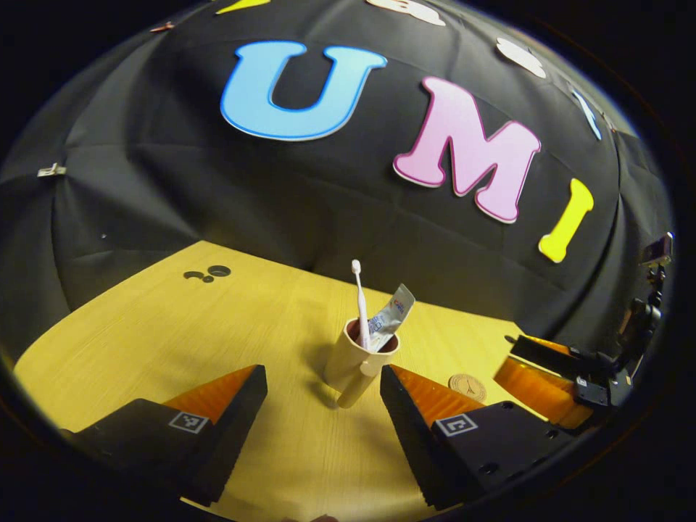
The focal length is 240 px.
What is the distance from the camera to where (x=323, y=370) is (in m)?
0.299

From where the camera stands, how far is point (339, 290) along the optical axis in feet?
1.771

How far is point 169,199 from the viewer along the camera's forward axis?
442 mm

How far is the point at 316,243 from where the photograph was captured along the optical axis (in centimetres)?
53.5

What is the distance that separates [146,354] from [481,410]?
35.0 cm

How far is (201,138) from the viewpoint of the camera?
1.217 feet

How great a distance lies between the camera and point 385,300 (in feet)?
1.839

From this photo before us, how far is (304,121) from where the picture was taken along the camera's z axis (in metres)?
0.370

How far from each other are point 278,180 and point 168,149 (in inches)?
12.02

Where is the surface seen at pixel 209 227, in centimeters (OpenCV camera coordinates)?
(-35.4, -10.2, 51.5)

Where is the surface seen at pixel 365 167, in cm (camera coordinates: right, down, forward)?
(3.7, -21.3, 43.1)

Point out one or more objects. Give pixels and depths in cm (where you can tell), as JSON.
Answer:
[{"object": "cup", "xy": [357, 359], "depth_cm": 24.0}, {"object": "desktop", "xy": [168, 341], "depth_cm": 23.2}, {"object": "toothbrush", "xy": [361, 303]}, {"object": "coaster", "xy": [467, 386], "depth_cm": 32.5}]

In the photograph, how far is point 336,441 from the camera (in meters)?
0.188

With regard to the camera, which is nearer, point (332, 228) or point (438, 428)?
point (438, 428)

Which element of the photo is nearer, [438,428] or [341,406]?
[438,428]

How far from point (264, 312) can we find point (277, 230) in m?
0.234

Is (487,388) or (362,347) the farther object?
(487,388)

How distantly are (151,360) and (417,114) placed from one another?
0.645 m
